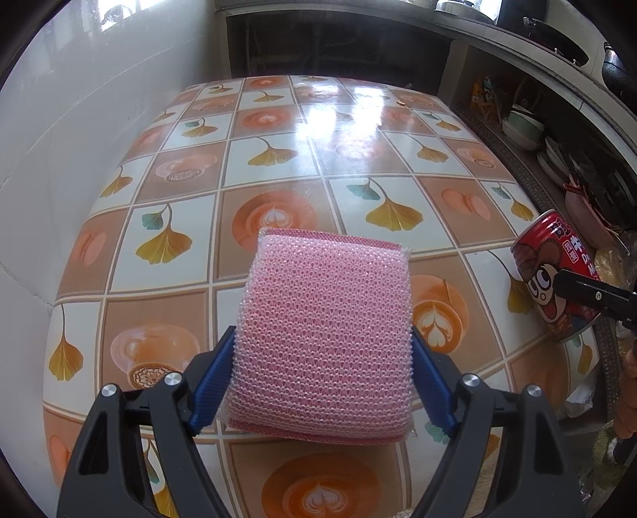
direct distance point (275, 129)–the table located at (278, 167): 3.4 inches
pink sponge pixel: (324, 338)
